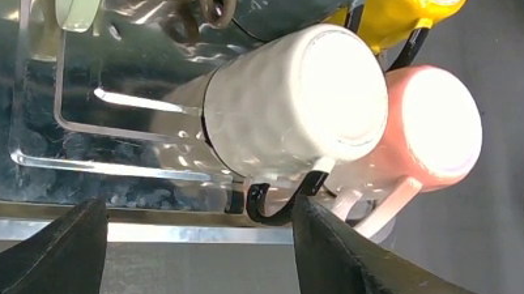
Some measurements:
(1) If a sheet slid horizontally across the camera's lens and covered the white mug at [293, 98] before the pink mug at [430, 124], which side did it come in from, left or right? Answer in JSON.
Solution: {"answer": "left"}
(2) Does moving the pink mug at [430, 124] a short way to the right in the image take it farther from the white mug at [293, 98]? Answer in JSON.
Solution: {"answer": "yes"}
